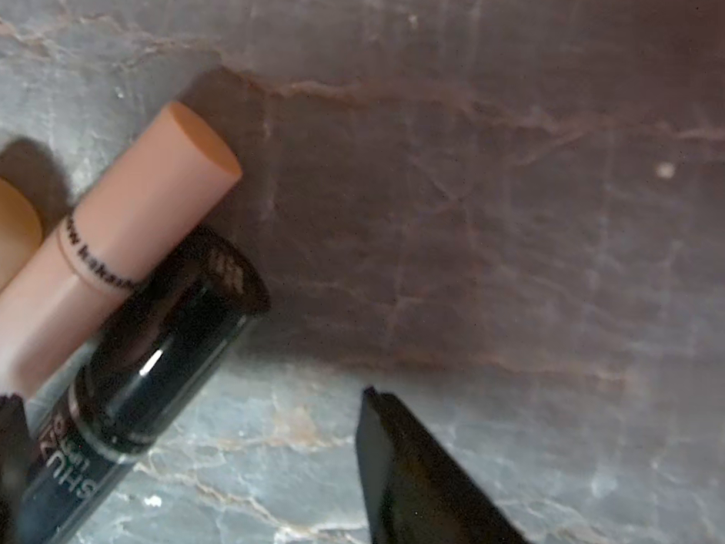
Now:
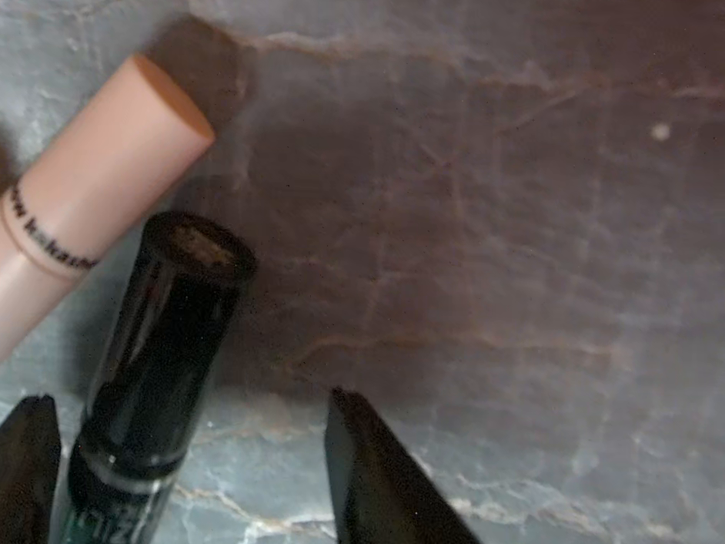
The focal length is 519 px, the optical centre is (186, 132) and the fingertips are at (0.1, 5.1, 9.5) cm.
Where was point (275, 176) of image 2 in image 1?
[299, 208]
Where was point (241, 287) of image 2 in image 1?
[263, 308]
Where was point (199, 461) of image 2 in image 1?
[231, 467]
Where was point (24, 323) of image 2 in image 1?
[76, 335]
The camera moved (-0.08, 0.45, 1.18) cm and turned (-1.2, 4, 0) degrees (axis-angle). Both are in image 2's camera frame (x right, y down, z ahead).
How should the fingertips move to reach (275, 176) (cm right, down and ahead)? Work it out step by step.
Match in image 1: (299, 208)
Lens distortion: small, but non-square pixels can throw off triangulation
Depth by eye ~ 9.5 cm
Right of the camera = (x - centre x) * depth / focal length = (275 - 186) * 9.5 / 519 = 1.6 cm
Down from the camera = (y - centre y) * depth / focal length = (176 - 132) * 9.5 / 519 = 0.8 cm
Offset = (right, down, depth) - fingertips = (1.6, 0.8, 9.5) - (0.1, 5.1, 9.5) = (1.5, -4.3, 0.0) cm
Between the fingers? no
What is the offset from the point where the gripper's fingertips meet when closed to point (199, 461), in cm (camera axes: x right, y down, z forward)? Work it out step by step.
Match in image 1: (231, 467)
Lens distortion: small, but non-square pixels can throw off triangulation
Depth by eye ~ 11.1 cm
Right of the camera ~ 0.3 cm
Down from the camera ~ 6.6 cm
Offset = (right, down, depth) - fingertips = (0.3, 6.6, 11.1) - (0.1, 5.1, 9.5) = (0.2, 1.5, 1.6) cm
Between the fingers? no
